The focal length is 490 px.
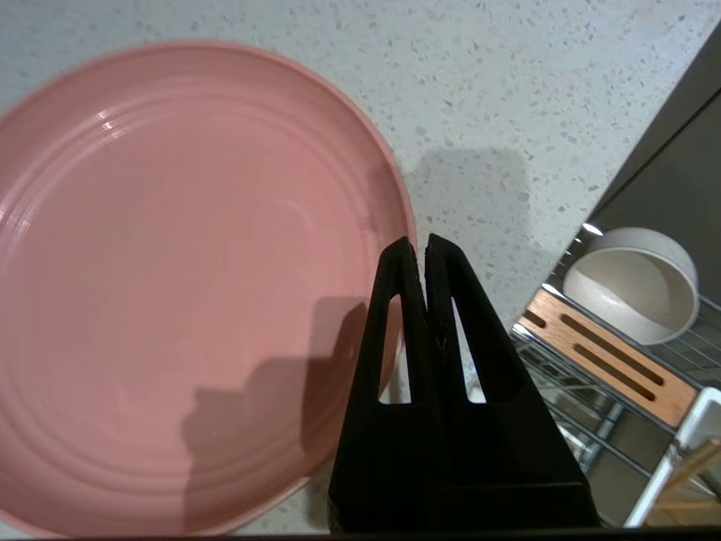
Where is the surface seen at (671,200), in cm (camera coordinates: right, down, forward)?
(34.9, -7.8, 53.3)

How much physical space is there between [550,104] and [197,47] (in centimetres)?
15.7

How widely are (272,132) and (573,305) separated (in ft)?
1.283

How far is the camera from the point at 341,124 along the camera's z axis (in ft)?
0.634

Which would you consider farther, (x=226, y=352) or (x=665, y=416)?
(x=665, y=416)

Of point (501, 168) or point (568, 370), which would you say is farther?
point (568, 370)

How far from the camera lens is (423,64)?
23.7 cm

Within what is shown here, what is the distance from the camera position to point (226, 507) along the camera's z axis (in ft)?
0.517

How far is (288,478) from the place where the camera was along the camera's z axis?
0.508 ft

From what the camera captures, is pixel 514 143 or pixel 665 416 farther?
pixel 665 416

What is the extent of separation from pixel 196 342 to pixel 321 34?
0.164 meters

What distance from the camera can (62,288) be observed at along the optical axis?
19.5 centimetres

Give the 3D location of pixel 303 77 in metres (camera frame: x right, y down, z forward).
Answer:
(-0.023, -0.076, 0.194)

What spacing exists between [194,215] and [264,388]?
77 millimetres

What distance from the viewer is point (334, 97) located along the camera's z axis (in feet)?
0.624

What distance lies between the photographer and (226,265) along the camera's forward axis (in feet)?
0.637

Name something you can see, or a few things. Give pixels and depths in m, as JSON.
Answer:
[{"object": "plate", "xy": [146, 286], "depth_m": 0.194}]

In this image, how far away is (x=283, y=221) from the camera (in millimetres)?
198
